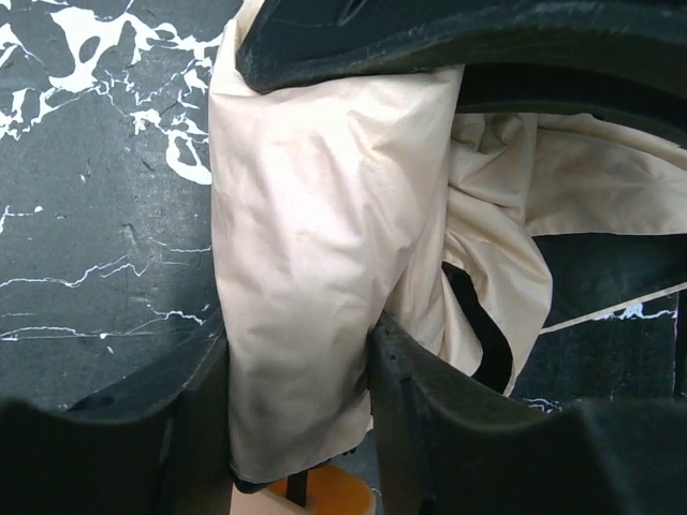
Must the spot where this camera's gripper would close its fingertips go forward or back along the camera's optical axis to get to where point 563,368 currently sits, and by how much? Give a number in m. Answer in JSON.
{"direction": "forward", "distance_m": 0.051}

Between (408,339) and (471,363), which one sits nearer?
(408,339)

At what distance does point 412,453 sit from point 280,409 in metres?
0.04

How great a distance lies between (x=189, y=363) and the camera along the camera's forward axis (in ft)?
0.32

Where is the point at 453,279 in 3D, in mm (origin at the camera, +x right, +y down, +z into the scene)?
(34, 7, 146)

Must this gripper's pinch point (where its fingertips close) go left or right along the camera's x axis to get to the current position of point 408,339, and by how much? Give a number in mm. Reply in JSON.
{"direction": "right", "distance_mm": 28}

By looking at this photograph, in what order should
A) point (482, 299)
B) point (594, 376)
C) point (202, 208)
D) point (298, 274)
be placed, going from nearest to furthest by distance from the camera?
point (298, 274) < point (482, 299) < point (202, 208) < point (594, 376)

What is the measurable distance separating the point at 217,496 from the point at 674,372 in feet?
0.69

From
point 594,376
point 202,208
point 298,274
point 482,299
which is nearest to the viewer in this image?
point 298,274

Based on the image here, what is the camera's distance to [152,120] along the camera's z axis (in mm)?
155

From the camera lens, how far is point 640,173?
0.488 feet

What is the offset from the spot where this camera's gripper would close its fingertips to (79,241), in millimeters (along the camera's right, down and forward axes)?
(-78, -24, 3)

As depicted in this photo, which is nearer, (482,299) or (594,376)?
(482,299)

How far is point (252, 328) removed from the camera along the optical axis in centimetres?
10.6

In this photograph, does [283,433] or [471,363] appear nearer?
[283,433]

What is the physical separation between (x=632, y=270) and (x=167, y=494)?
0.17 meters

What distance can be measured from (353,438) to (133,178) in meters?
0.11

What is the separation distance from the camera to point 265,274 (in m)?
0.11

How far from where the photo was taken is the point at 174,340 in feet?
0.53

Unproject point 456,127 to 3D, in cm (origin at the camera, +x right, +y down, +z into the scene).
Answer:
(3.4, -3.9, 14.2)

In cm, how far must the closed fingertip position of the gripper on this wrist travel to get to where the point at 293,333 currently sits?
4.3

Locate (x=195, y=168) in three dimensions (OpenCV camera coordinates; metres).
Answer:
(-0.052, -0.031, 0.160)

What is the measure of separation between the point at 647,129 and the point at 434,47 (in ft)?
0.17

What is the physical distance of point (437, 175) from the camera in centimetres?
11.3

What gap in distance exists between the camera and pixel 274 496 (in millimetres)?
138

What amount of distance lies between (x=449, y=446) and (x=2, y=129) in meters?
0.16

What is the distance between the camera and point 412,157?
0.10 meters
